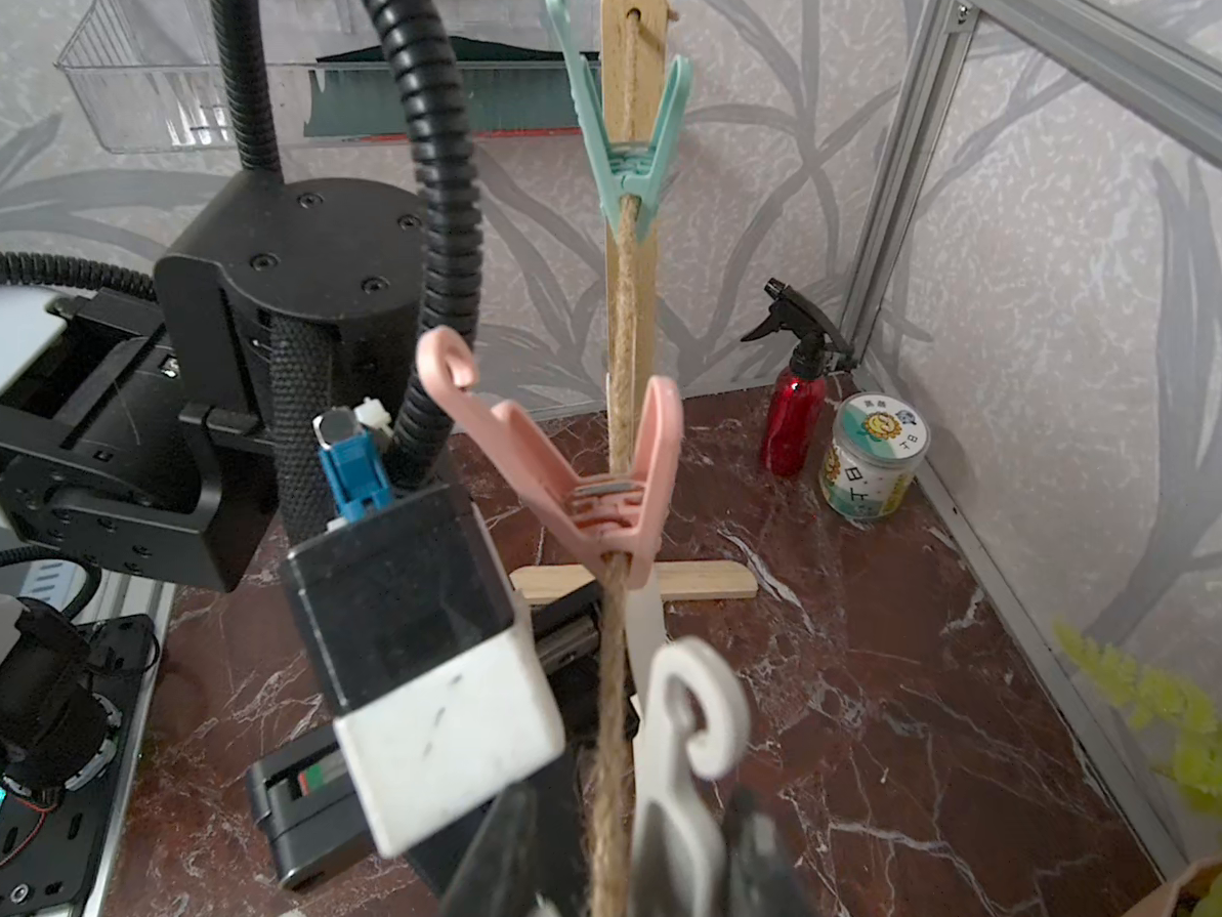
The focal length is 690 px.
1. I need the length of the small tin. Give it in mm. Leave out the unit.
114
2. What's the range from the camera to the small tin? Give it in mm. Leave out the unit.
624
